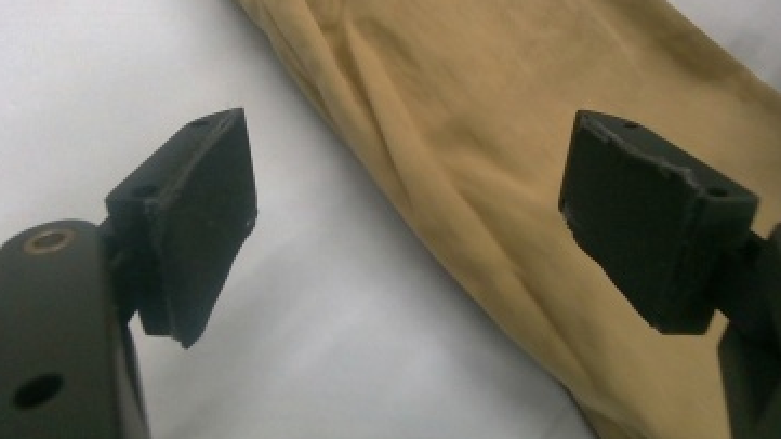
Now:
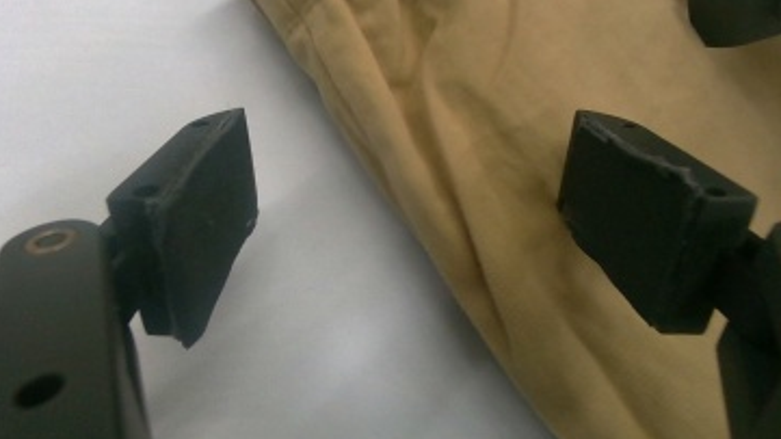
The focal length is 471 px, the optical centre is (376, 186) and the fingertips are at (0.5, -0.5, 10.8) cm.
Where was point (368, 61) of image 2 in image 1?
[303, 9]
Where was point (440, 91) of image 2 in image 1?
[358, 28]
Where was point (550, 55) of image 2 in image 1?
out of view
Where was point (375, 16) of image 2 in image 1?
out of view
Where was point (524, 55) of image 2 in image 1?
out of view
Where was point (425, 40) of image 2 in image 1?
out of view
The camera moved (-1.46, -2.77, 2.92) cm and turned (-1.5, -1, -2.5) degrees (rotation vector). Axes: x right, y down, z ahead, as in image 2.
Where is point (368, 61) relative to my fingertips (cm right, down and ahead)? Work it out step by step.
In image 1: (303, 9)
Lens distortion: small
With the camera's turn undone = (303, 9) rotated by (1.5, 1, 2.5) degrees = (319, -8)
Parallax in y = -8 - 61 = -69 px
Pixels from centre = -8 - 186 = -194 px
Depth = (focal length * move down - pixels from centre * move ahead) / parallax = (471 * (-2.77) - (-194) * 2.92) / (-69) = (-1304.67 - (-566.48)) / (-69) = -738.19 / (-69) = 10.7 cm
Right of the camera = (x - centre x) * depth / focal length = (368 - 376) * 10.7 / 471 = -0.2 cm
Down from the camera = (y - centre y) * depth / focal length = (61 - 186) * 10.7 / 471 = -2.8 cm
Offset = (right, down, depth) - fingertips = (-0.2, -2.8, 10.7) - (0.5, -0.5, 10.8) = (-0.7, -2.3, -0.1) cm
Between the fingers? no
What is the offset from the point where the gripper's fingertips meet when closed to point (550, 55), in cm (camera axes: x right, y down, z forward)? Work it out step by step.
In image 1: out of view, so can't triangulate
Depth by eye ≈ 12.4 cm
Right of the camera = (x - centre x) * depth / focal length = (550 - 376) * 12.4 / 471 = 4.6 cm
Down from the camera = (y - centre y) * depth / focal length = (55 - 186) * 12.4 / 471 = -3.4 cm
Offset = (right, down, depth) - fingertips = (4.6, -3.4, 12.4) - (0.5, -0.5, 10.8) = (4.1, -2.9, 1.6) cm
Between the fingers? no
